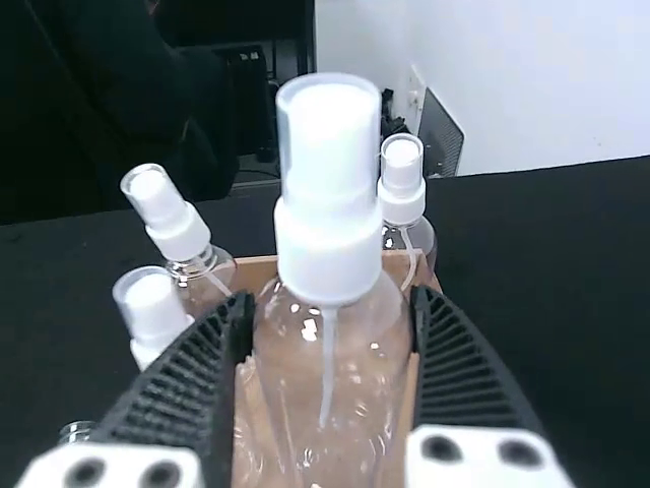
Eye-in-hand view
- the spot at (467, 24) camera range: 103.0 cm
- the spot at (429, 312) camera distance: 11.3 cm
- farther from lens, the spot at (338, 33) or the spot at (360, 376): the spot at (338, 33)
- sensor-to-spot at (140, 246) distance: 38.9 cm
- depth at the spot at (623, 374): 27.0 cm
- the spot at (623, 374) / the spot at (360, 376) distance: 23.1 cm
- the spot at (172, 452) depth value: 7.9 cm
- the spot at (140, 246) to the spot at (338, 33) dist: 167.6 cm
